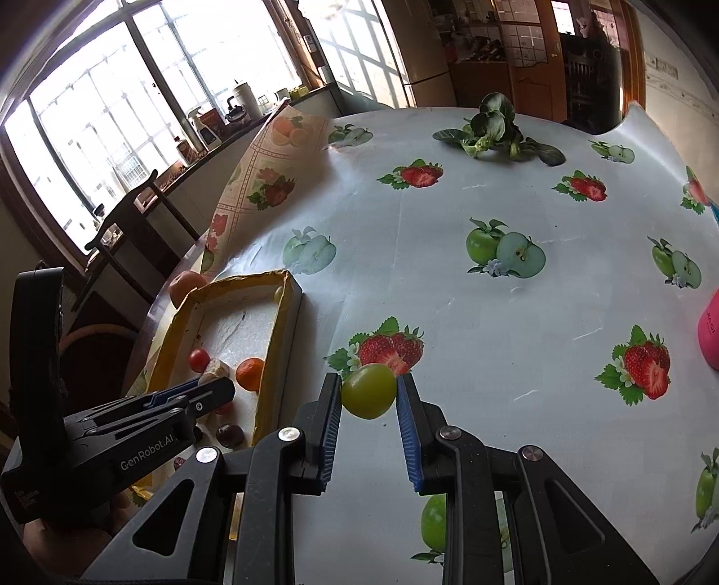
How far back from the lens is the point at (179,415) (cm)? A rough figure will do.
10 cm
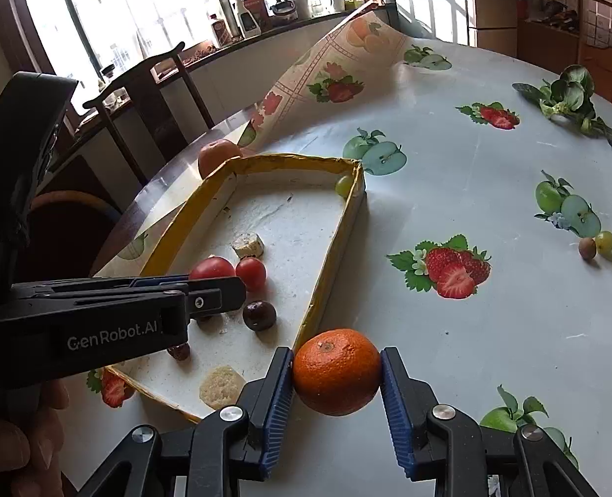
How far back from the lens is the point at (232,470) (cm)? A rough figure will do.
6 cm
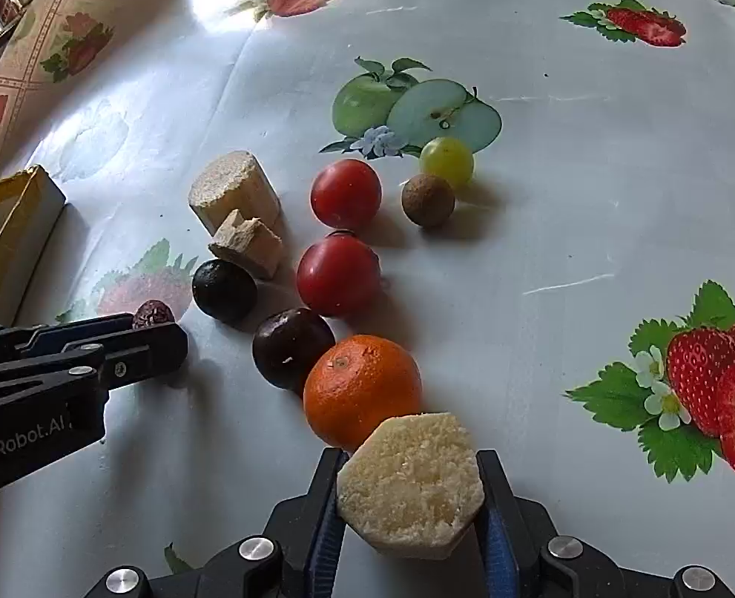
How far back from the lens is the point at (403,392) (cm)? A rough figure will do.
12 cm
